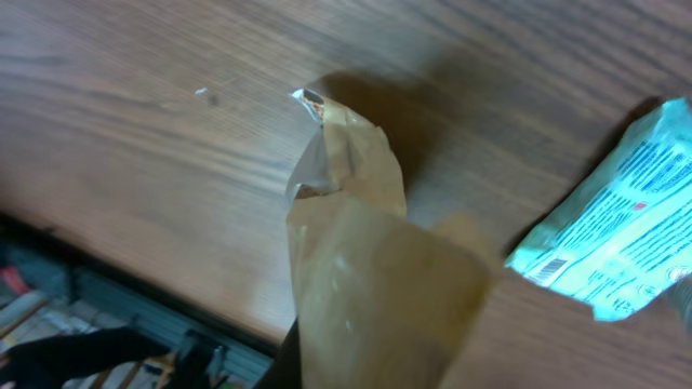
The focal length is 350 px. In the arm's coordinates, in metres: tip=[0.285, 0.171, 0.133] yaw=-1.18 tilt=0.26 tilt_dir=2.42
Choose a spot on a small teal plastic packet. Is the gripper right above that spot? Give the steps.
Small teal plastic packet: at (607, 252)
Going straight down, the gripper lands at: (398, 134)
Error right in the image: about 0.123 m
Error up in the image: about -0.048 m
Image right, in the arm's axes = (cos(yaw), sin(yaw)) = (cos(-1.18), sin(-1.18)) = (0.381, -0.925)
Image up, in the arm's axes = (-sin(yaw), cos(yaw)) = (0.925, 0.381)
Move = error right * image right + error up * image up = 0.123 * (0.381, -0.925) + (-0.048) * (0.925, 0.381) = (0.002, -0.132) m
New position = tip + move = (0.285, 0.171) + (0.002, -0.132) = (0.287, 0.039) m
Distance to move = sqrt(0.002^2 + (-0.132)^2) = 0.132 m
Lined up (within 0.02 m)? 0.132 >= 0.02, so no
